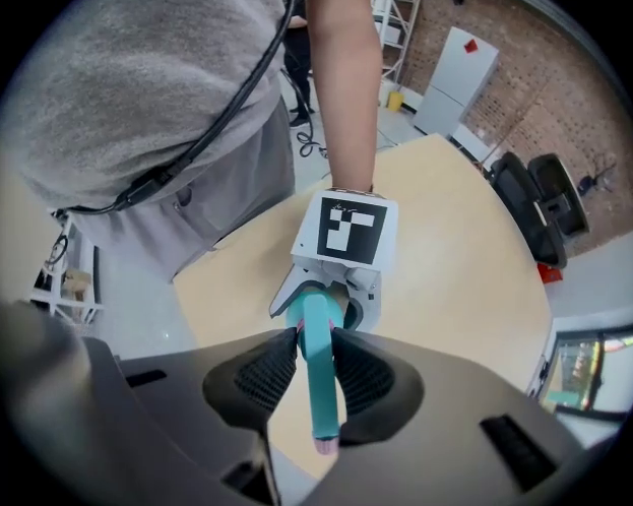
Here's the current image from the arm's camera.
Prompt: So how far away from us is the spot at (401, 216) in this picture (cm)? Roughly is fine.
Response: 32 centimetres

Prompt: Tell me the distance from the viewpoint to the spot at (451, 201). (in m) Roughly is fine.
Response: 0.34 metres

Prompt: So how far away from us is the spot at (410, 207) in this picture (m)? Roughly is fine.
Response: 0.33 metres

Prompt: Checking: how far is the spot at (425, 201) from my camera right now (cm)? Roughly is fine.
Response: 34 centimetres

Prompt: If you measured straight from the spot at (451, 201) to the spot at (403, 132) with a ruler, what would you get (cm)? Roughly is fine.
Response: 220 centimetres

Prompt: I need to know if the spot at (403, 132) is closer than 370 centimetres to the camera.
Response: yes

